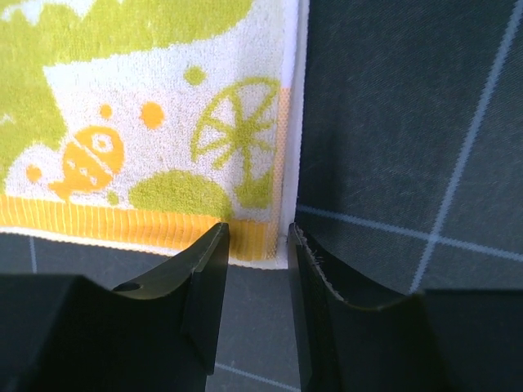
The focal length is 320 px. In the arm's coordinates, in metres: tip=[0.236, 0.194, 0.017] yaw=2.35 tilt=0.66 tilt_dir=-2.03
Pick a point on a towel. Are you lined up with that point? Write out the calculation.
Towel: at (144, 108)
Going straight down, the gripper lands at: (256, 234)
Gap right in the picture ≈ -0.050 m
Gap up in the picture ≈ 0.056 m
Picture right, in the arm's axes = (cos(yaw), sin(yaw)) = (cos(2.35), sin(2.35)) = (-0.703, 0.711)
Picture up, in the arm's axes = (-sin(yaw), cos(yaw)) = (-0.711, -0.703)
Move = gap right · picture right + gap up · picture up = -0.050 · (-0.703, 0.711) + 0.056 · (-0.711, -0.703) = (-0.005, -0.075) m
New position = tip + move = (0.236, 0.194) + (-0.005, -0.075) = (0.231, 0.119) m
Length of the move = √((-0.005)² + (-0.075)²) = 0.075 m
Lined up (within 0.02 m)? 0.075 ≥ 0.02, so no
